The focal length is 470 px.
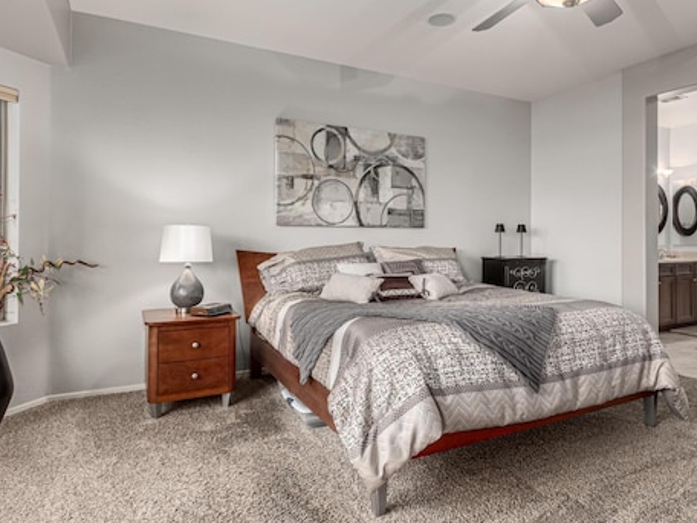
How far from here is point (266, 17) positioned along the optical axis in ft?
10.8

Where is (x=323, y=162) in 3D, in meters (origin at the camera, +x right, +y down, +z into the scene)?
(-0.22, -0.88, 4.13)

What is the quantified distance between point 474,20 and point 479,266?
8.37 ft

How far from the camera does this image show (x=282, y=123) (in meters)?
3.95

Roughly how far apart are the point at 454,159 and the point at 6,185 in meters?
3.80

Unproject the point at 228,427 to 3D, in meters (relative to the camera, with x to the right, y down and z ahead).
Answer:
(-0.70, 0.97, 2.85)

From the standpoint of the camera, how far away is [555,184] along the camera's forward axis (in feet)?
16.6

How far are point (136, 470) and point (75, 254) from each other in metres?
1.71

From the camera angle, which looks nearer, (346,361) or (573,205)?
(346,361)

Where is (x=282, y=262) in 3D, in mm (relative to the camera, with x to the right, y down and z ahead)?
(-509, -2, 3665)

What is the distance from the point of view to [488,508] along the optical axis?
194cm

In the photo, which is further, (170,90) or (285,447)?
(170,90)

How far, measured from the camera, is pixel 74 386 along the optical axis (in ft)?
11.2

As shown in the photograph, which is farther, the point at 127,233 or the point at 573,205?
the point at 573,205

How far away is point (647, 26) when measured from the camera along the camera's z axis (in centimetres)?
331

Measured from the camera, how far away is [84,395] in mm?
3423

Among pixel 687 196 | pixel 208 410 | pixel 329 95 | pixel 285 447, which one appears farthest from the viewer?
pixel 687 196

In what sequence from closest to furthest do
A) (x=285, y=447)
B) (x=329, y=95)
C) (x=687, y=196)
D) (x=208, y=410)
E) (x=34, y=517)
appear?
(x=34, y=517) < (x=285, y=447) < (x=208, y=410) < (x=329, y=95) < (x=687, y=196)

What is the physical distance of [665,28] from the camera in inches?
131

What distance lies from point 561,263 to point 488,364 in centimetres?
347

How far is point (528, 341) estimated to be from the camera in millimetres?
2180

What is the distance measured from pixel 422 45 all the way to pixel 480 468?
3.13 meters

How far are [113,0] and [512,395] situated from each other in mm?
3436
